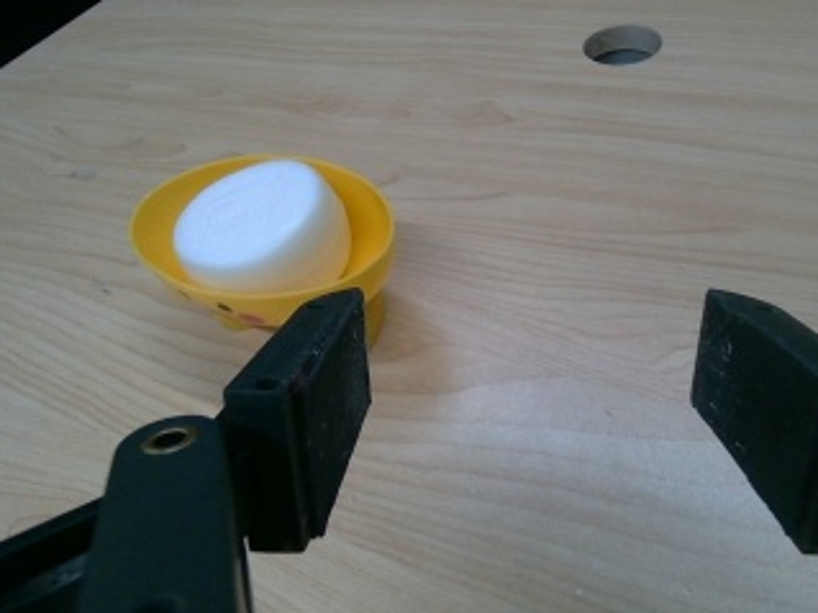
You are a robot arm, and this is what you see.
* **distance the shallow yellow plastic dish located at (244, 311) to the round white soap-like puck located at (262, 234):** 0.029 meters.
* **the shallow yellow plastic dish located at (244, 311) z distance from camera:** 0.206 meters.
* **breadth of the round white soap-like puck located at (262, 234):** 0.066 meters.
